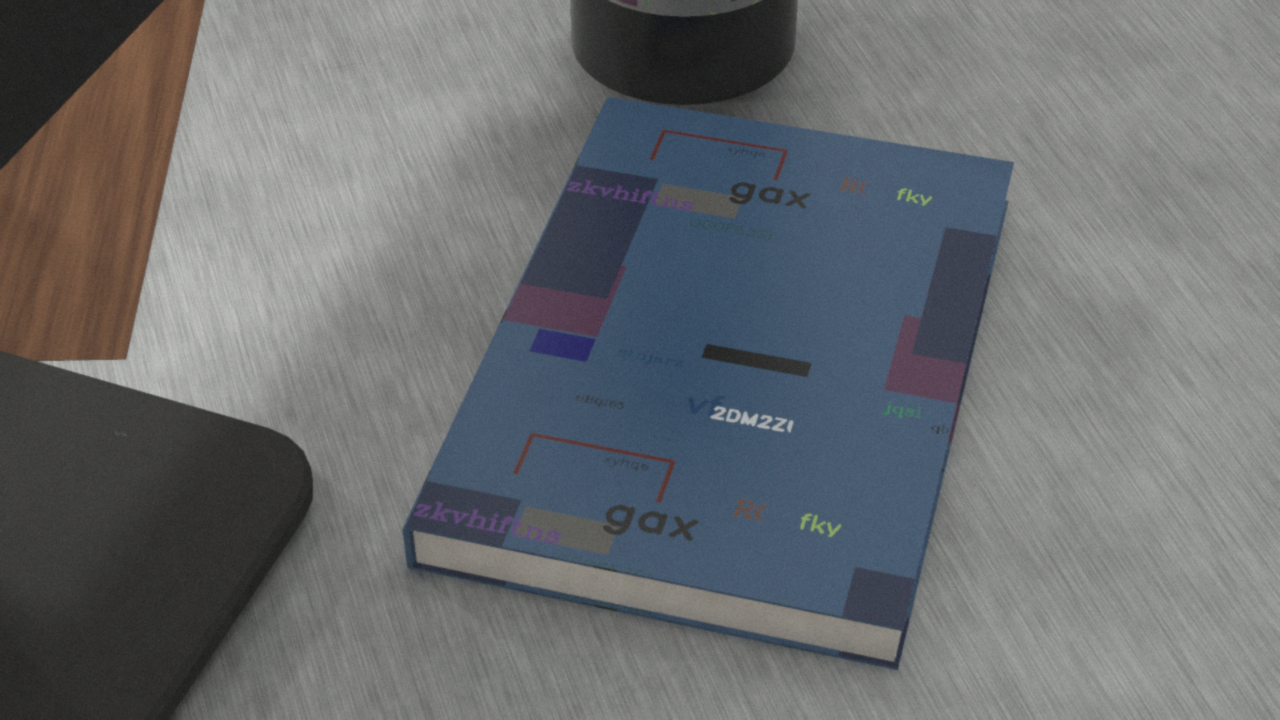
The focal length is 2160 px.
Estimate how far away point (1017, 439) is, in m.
0.684
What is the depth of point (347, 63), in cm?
83.3
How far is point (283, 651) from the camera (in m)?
0.624
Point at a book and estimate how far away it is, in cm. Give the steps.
Location: (725, 382)
Endpoints: (500, 321), (957, 416)
Size in the image = √((957 − 500)² + (416 − 321)²) = 467 px
Actual size ≈ 15.0 cm
Distance from the camera = focal length × actual size ÷ size in the image = 2160 × 15.0 ÷ 467 = 69.4 cm
